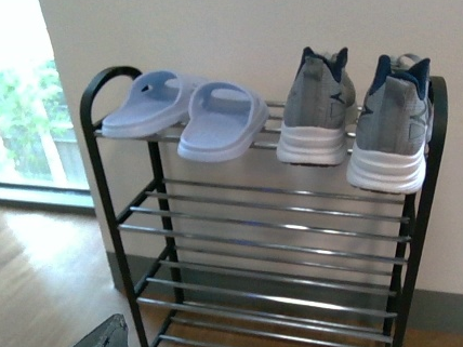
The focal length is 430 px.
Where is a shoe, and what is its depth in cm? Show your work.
Pixel: (319, 108)
Opposite edges: (310, 163), (330, 57)
Span in pixels = √((330 - 310)² + (163 - 57)²) = 108 px
Physical span ≈ 12.3 cm
Depth = focal length × physical span / span in pixels = 430 × 12.3 / 108 = 49.0 cm
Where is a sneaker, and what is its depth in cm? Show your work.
Pixel: (394, 124)
Opposite edges: (383, 192), (400, 70)
Span in pixels = √((400 - 383)² + (192 - 70)²) = 123 px
Physical span ≈ 12.5 cm
Depth = focal length × physical span / span in pixels = 430 × 12.5 / 123 = 43.7 cm
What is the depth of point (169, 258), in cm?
92.2
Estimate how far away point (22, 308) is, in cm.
106.6
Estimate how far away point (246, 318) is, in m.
0.889
